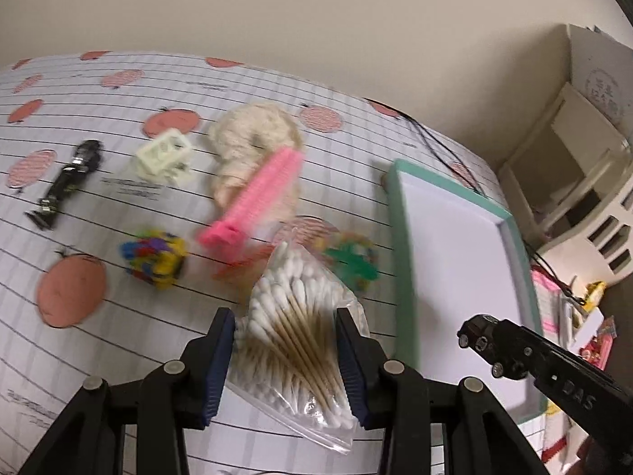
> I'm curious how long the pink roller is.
10.4 centimeters
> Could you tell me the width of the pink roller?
2.4 centimeters
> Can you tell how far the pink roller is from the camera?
20.0 centimeters
